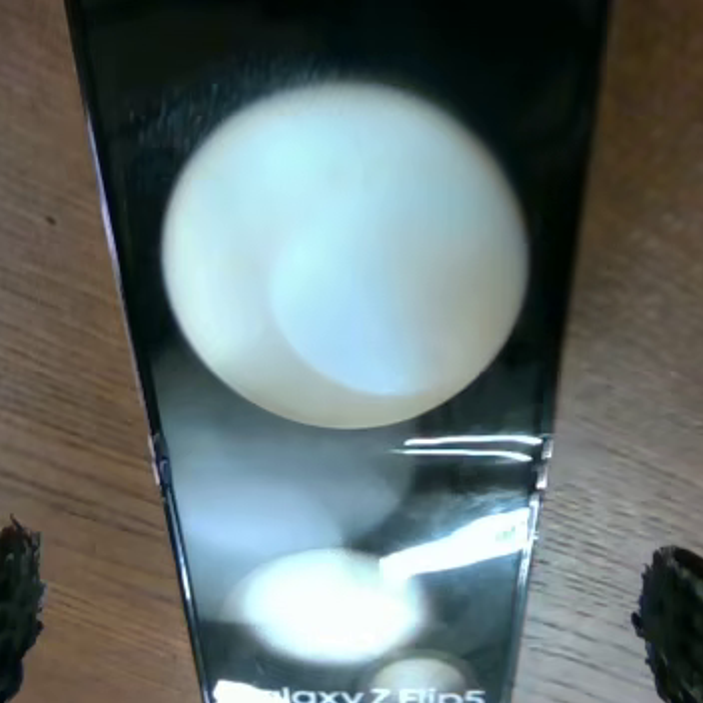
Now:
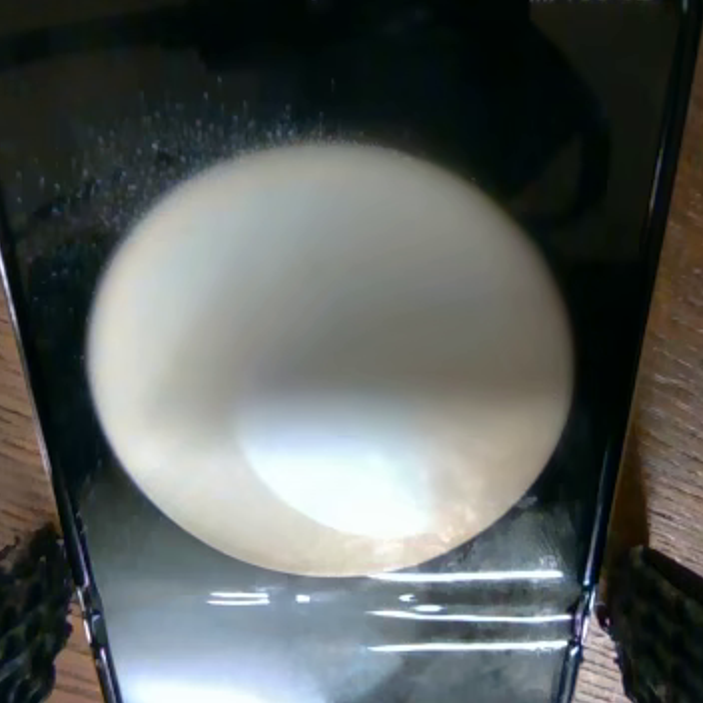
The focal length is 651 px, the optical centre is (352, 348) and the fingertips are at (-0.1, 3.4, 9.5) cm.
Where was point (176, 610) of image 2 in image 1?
[227, 453]
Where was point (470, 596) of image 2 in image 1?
[453, 444]
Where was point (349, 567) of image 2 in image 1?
[360, 421]
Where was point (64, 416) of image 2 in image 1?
[143, 299]
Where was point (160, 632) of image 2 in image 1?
[215, 471]
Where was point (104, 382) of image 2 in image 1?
[174, 272]
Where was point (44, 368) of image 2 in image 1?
[128, 260]
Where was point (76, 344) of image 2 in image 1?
[154, 242]
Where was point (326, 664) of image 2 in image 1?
[341, 501]
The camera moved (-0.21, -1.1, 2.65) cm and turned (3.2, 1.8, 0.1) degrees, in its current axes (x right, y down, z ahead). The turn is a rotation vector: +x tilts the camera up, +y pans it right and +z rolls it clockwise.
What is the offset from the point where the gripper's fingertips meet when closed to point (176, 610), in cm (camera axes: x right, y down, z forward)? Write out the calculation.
Match in image 1: (227, 453)
Lens distortion: small
Corrected for the turn = (227, 453) rotated by (-3.2, -1.8, -0.1) degrees = (204, 492)
Parallax in y = 492 - 610 = -118 px
Pixels from centre = 492 - 348 = 144 px
Depth = (focal length · move down - pixels from centre · move ahead) / parallax = (651 · (-1.1) - 144 · 2.65) / (-118) = (-716.1 - 381.6) / (-118) = -1097.7 / (-118) = 9.3 cm
Right of the camera = (x - centre x) · depth / focal length = (176 - 352) · 9.3 / 651 = -2.5 cm
Down from the camera = (y - centre y) · depth / focal length = (610 - 348) · 9.3 / 651 = 3.7 cm
Offset = (right, down, depth) - fingertips = (-2.5, 3.7, 9.3) - (-0.1, 3.4, 9.5) = (-2.4, 0.3, -0.2) cm
Between the fingers? maybe
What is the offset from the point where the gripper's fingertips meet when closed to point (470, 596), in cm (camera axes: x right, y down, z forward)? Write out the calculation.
Match in image 1: (453, 444)
Lens distortion: small
Corrected for the turn = (453, 444) rotated by (-3.2, -1.8, -0.1) degrees = (433, 481)
Parallax in y = 481 - 596 = -115 px
Pixels from centre = 481 - 348 = 133 px
Depth = (focal length · move down - pixels from centre · move ahead) / parallax = (651 · (-1.1) - 133 · 2.65) / (-115) = (-716.1 - 352.45) / (-115) = -1068.55 / (-115) = 9.3 cm
Right of the camera = (x - centre x) · depth / focal length = (470 - 352) · 9.3 / 651 = 1.7 cm
Down from the camera = (y - centre y) · depth / focal length = (596 - 348) · 9.3 / 651 = 3.5 cm
Offset = (right, down, depth) - fingertips = (1.7, 3.5, 9.3) - (-0.1, 3.4, 9.5) = (1.8, 0.1, -0.2) cm
Between the fingers? yes
